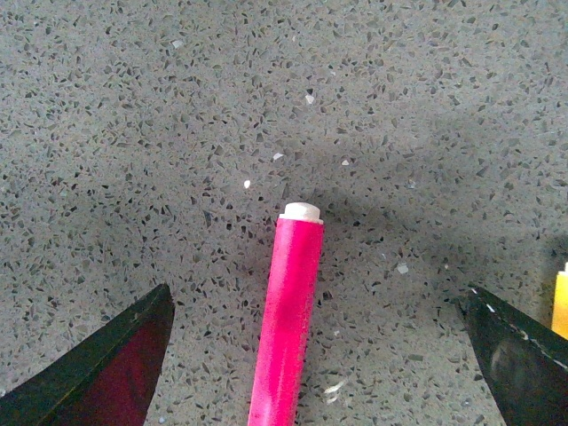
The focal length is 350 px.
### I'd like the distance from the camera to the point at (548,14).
12.4 cm

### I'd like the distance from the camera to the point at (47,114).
13.1 cm

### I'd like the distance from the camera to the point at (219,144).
12.8 cm

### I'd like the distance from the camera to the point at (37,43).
13.4 cm

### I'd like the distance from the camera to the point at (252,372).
12.5 cm

